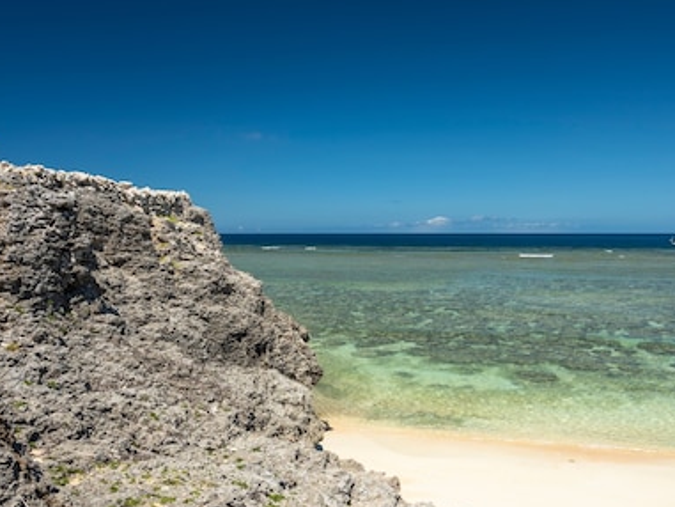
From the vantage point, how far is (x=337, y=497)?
8.29 m

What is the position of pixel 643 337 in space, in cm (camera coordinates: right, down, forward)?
(1656, 457, 3124)

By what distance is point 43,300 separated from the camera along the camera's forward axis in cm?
930

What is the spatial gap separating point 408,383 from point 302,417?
11992 millimetres

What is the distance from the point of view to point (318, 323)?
1398 inches

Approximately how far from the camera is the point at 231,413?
1032cm

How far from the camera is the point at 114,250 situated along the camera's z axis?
42.0ft

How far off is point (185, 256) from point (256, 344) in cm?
271

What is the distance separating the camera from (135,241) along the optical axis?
13.2 meters

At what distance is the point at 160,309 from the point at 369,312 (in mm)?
28155

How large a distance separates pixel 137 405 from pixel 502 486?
975 centimetres

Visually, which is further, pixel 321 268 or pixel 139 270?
pixel 321 268

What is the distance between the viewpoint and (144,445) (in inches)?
328

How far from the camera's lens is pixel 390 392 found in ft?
73.8

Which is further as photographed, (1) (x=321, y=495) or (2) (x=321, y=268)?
(2) (x=321, y=268)

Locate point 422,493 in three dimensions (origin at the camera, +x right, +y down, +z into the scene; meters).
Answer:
(2.10, 5.91, 14.30)

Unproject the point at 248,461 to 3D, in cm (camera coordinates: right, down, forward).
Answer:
(-127, 302, 855)

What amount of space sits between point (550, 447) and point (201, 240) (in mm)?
11841

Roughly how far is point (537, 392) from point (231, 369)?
1406 cm

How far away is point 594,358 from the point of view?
2682 centimetres

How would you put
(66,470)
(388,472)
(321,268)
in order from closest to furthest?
(66,470) < (388,472) < (321,268)

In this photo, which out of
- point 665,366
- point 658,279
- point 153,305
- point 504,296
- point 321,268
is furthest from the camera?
point 321,268

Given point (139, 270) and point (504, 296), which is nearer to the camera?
point (139, 270)
